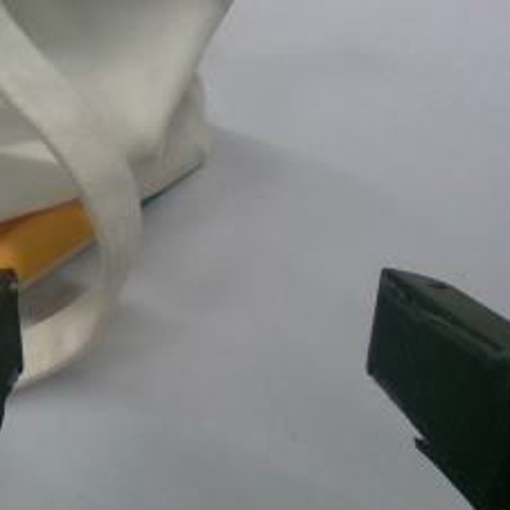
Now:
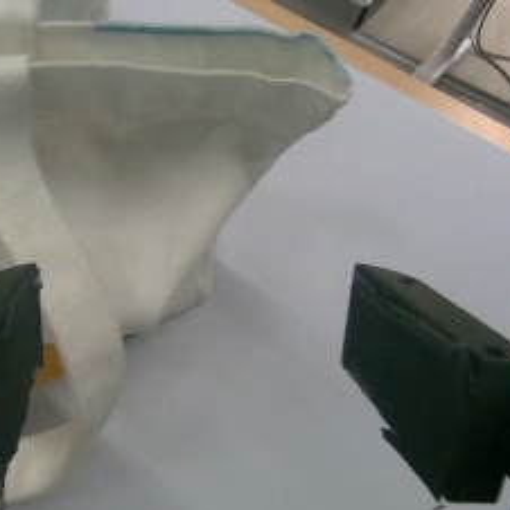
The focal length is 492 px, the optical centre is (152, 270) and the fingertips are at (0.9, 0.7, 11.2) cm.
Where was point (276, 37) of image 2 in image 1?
out of view
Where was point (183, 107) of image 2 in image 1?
out of view
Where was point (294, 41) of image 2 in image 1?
out of view
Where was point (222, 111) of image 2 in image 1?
out of view
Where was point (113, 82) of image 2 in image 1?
out of view
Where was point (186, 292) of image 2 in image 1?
[184, 148]
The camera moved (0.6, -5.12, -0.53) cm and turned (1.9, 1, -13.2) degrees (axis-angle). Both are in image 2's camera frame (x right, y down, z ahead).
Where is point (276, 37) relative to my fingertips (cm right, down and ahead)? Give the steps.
Match in image 1: out of view, so can't triangulate
Depth ~ 15.4 cm
Right of the camera = (x - centre x) * depth / focal length = (276 - 152) * 15.4 / 492 = 3.9 cm
Down from the camera = (y - centre y) * depth / focal length = (37 - 270) * 15.4 / 492 = -7.3 cm
Offset = (right, down, depth) - fingertips = (3.9, -7.3, 15.4) - (0.9, 0.7, 11.2) = (3.0, -8.0, 4.2) cm
If I closed now, would that point be between the fingertips? no
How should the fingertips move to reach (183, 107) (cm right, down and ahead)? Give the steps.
Match in image 1: out of view, so can't triangulate
Depth ~ 16.0 cm
Right of the camera = (x - centre x) * depth / focal length = (183 - 152) * 16.0 / 492 = 1.0 cm
Down from the camera = (y - centre y) * depth / focal length = (107 - 270) * 16.0 / 492 = -5.3 cm
Offset = (right, down, depth) - fingertips = (1.0, -5.3, 16.0) - (0.9, 0.7, 11.2) = (0.1, -6.0, 4.8) cm
If I closed now, would that point be between the fingertips? no
